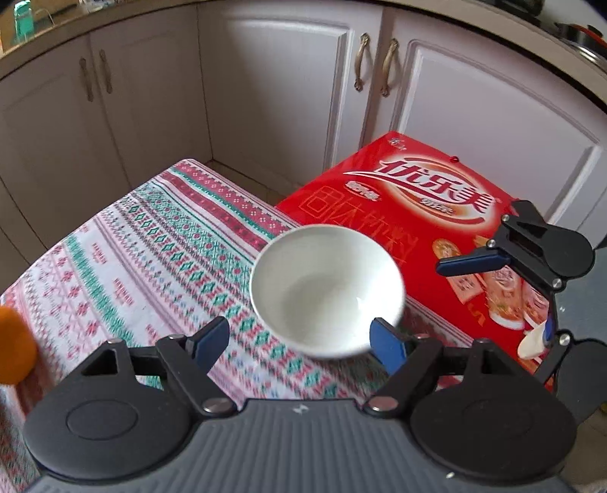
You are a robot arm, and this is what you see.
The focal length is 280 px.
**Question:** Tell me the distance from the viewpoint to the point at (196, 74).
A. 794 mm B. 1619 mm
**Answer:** A. 794 mm

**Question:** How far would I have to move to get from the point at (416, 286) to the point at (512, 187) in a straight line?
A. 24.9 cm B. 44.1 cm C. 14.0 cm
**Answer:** B. 44.1 cm

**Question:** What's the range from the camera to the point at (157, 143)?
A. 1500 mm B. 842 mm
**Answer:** B. 842 mm

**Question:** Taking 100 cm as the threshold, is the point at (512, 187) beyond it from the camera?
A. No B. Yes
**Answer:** A. No

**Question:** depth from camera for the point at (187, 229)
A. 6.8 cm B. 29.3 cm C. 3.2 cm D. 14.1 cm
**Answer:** B. 29.3 cm

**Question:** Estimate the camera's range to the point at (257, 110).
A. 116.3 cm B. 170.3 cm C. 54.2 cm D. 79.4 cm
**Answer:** D. 79.4 cm

